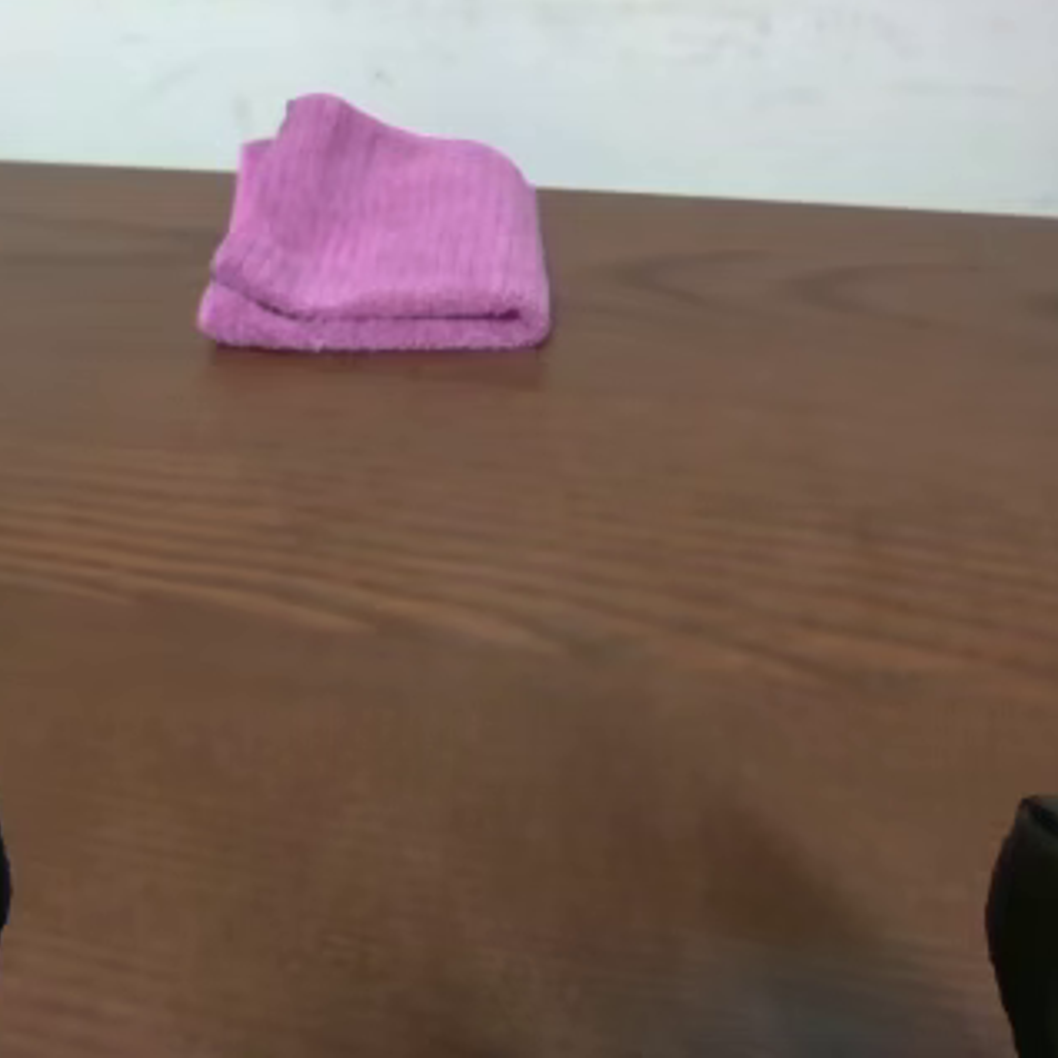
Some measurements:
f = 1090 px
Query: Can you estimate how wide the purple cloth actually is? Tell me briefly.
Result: Best guess: 14cm.
